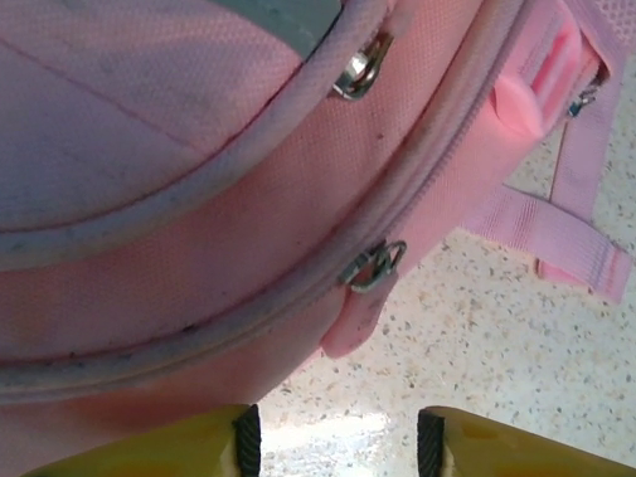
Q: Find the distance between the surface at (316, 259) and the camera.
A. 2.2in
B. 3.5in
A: B.
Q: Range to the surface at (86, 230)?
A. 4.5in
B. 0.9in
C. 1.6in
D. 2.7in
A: D.
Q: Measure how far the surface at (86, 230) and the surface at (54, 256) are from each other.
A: 0.2in
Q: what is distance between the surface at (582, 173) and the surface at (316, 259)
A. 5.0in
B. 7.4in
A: B.
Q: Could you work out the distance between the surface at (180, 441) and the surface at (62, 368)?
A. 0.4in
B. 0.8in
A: B.
